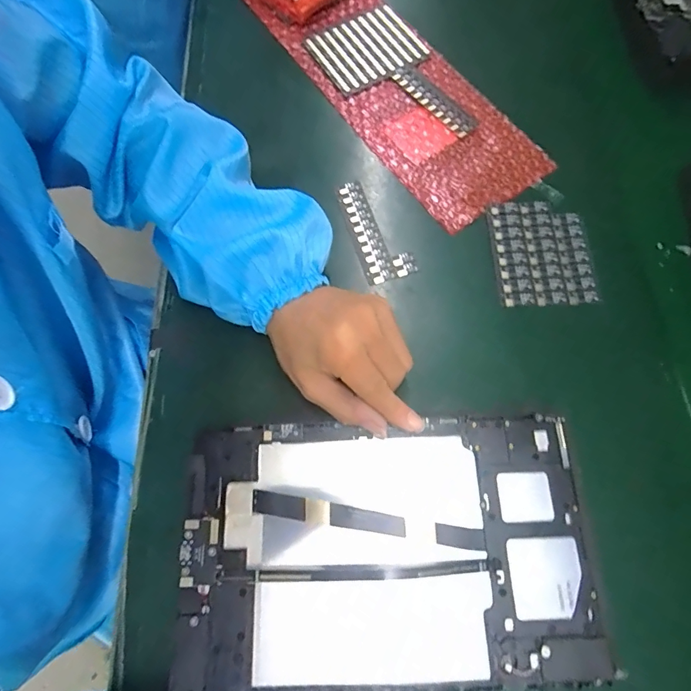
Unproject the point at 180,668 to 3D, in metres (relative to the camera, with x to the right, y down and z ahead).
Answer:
(-0.091, 0.178, 0.235)

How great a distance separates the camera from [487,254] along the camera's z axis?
34.8 cm

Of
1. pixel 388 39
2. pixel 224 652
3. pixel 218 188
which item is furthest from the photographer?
pixel 388 39

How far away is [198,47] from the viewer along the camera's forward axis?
0.44 m

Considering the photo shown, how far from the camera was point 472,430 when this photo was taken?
0.902ft

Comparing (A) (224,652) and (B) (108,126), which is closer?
(A) (224,652)

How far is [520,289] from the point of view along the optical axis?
1.098 ft

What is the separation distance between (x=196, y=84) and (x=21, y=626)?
0.45 meters

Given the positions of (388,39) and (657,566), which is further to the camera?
(388,39)

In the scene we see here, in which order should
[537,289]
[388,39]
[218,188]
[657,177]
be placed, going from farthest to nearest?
1. [388,39]
2. [657,177]
3. [537,289]
4. [218,188]

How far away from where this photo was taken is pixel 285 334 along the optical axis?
0.28 m

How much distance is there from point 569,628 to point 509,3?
2.267 ft

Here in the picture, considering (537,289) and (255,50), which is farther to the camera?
(255,50)

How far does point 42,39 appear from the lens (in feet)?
0.84

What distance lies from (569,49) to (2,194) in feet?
2.01

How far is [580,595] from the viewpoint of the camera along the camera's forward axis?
0.24 metres

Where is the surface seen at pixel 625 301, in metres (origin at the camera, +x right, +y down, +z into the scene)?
(0.232, -0.036, 0.356)

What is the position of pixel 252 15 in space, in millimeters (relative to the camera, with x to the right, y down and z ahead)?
(-96, -343, 455)

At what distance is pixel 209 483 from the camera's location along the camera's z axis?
0.883 feet

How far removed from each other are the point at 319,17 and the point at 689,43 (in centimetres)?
35.8

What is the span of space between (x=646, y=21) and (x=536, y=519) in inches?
18.67

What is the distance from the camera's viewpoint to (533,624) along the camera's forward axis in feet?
0.78

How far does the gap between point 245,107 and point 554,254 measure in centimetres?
31.7
